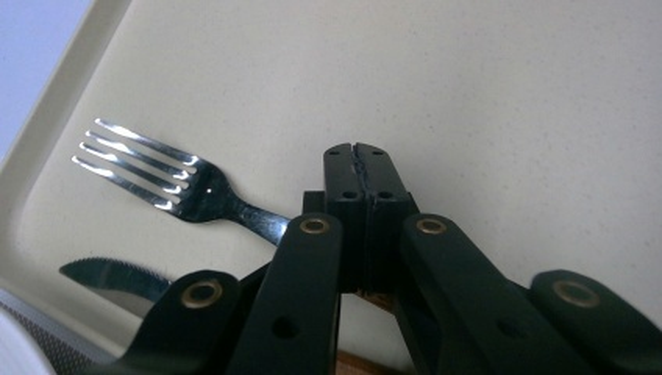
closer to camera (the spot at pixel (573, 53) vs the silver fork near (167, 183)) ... the spot at pixel (573, 53)
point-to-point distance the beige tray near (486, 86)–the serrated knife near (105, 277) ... 15 cm
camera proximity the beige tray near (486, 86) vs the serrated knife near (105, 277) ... the beige tray
